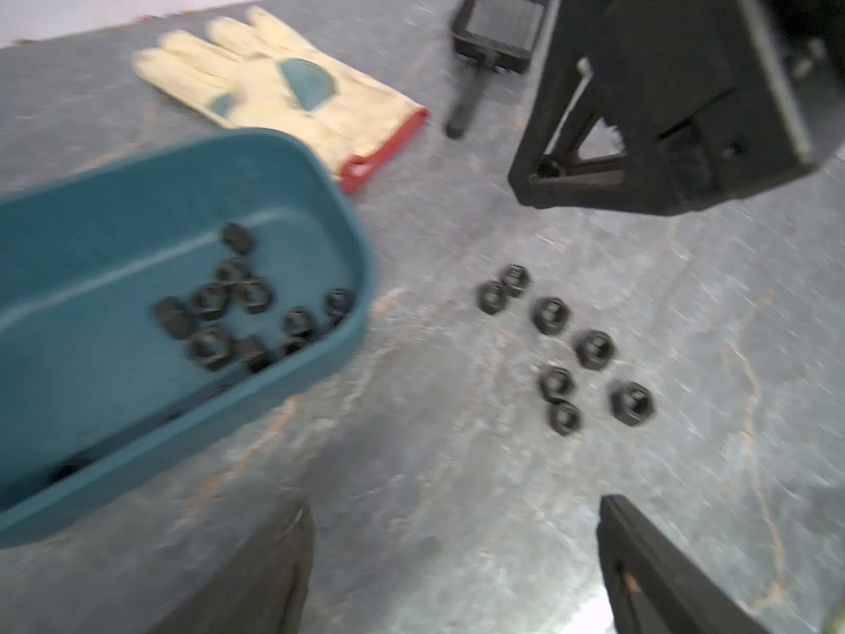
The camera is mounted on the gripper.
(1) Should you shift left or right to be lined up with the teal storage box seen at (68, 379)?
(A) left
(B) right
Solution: (A)
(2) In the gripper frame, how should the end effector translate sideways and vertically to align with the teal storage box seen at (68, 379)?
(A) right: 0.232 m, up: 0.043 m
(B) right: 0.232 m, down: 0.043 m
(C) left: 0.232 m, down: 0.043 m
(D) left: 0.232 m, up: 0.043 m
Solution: (C)
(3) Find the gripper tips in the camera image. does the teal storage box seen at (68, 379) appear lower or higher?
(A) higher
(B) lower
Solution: (A)
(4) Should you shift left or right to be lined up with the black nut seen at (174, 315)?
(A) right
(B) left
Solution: (B)
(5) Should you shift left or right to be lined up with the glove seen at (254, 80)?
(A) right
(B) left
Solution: (B)
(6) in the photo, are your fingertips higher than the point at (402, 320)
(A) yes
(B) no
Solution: (B)
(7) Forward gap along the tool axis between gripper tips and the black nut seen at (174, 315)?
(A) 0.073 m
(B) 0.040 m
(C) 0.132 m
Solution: (C)
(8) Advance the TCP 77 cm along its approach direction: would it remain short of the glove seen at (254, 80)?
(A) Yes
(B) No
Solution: (B)
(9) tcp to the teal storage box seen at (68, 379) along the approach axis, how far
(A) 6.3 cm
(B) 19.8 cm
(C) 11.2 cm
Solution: (C)
